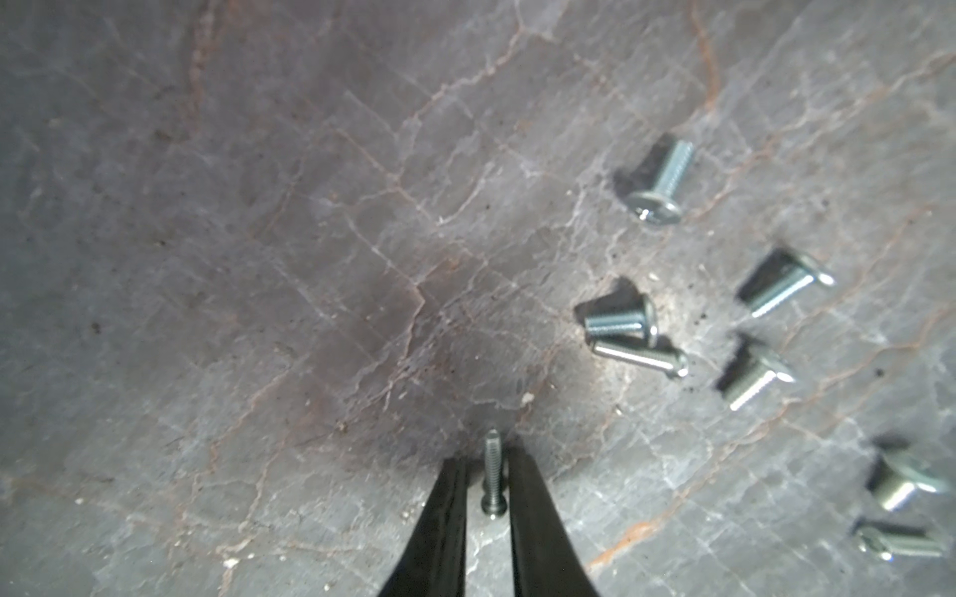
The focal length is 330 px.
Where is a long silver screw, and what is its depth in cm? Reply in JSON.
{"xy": [493, 502], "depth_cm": 9.5}
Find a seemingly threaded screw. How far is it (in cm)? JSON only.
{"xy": [668, 361], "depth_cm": 8.1}
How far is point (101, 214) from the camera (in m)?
0.08
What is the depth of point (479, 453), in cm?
9.4
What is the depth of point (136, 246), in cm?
8.0
